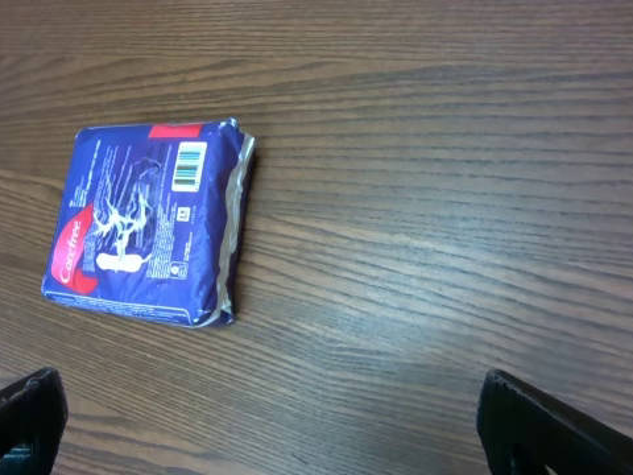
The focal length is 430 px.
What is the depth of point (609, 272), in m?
0.233
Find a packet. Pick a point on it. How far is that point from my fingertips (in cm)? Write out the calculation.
Where the fingertips would meet: at (268, 392), depth ≈ 9.5 cm
Packet: at (148, 218), depth ≈ 26.4 cm
Forward = object depth − fingertip depth = 26.4 − 9.5 = 16.9 cm
Right of the fingertips ≈ -7.4 cm
Down from the fingertips ≈ -4.5 cm
Straight-line distance = √(forward² + right² + down²) = √(16.9² + (-7.4)² + (-4.5)²) = 19.0 cm
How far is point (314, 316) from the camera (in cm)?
27.9
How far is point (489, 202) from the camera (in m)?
0.260
